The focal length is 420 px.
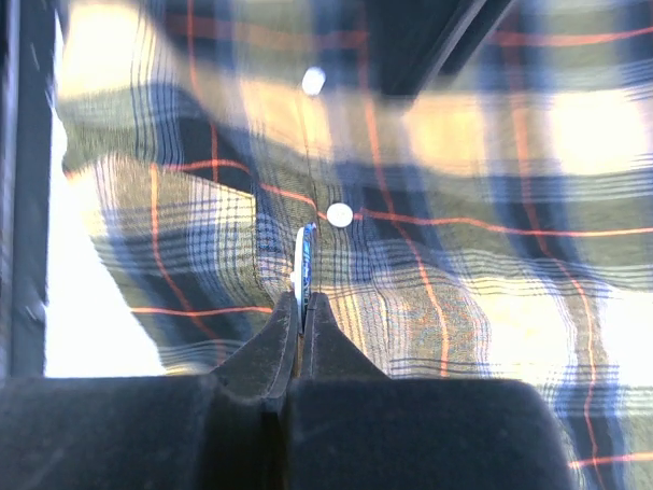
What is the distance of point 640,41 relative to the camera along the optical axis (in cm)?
27.9

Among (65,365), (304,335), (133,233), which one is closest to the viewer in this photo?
(304,335)

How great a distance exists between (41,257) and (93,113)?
0.134m

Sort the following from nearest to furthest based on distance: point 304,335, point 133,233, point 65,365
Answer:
point 304,335 → point 133,233 → point 65,365

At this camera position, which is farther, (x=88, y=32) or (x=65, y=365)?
(x=65, y=365)

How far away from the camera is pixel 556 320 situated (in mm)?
233

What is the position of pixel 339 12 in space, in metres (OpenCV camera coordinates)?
(0.008, -0.152, 0.276)

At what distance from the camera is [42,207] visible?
10.62 inches

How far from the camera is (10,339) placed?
26.8 centimetres

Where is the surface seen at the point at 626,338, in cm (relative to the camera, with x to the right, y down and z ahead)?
(17.2, 5.4, 24.0)

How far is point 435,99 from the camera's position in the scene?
0.905 feet

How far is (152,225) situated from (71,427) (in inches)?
6.17

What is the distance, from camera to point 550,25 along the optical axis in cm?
28.1

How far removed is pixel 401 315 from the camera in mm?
192

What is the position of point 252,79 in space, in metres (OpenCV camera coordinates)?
(-0.048, -0.106, 0.270)

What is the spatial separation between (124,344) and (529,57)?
323 millimetres

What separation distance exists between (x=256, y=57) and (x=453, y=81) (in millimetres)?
129

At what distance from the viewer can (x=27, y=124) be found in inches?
10.76

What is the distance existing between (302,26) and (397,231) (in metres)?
0.149

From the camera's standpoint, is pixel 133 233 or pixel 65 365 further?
pixel 65 365

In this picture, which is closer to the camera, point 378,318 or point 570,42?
point 378,318

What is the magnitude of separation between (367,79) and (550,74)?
12.2 centimetres

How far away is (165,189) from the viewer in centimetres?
18.0
